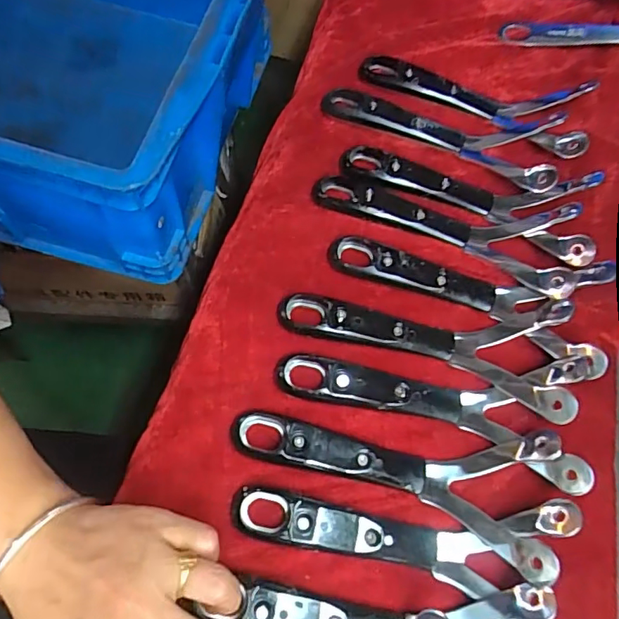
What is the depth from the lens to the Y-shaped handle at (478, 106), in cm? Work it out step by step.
Edges: (359, 66), (589, 93)
Actual size across the view: about 20.5 cm
Size in pixels = sqrt((589 - 359)^2 + (93 - 66)^2) = 232 px
Focal length: about 510 px
Distance = focal length * actual size / size in pixels = 510 * 20.5 / 232 = 45.1 cm
